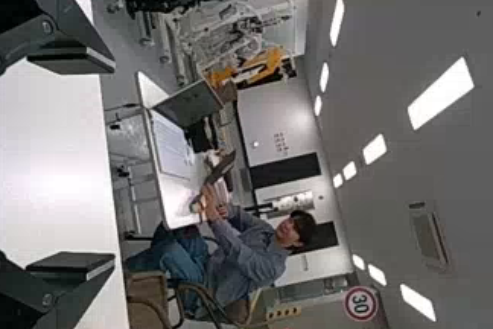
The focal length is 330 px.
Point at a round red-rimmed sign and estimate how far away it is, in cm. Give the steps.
Position in the image: (361, 303)
Edges: (344, 303), (378, 303)
Size in the image = 378 − 344 = 34 px
Real size ≈ 45.5 cm
Depth = focal length × real size / size in the image = 330 × 45.5 / 34 = 441.6 cm
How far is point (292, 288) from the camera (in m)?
9.12
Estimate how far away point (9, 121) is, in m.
0.42
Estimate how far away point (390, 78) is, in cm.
414.6
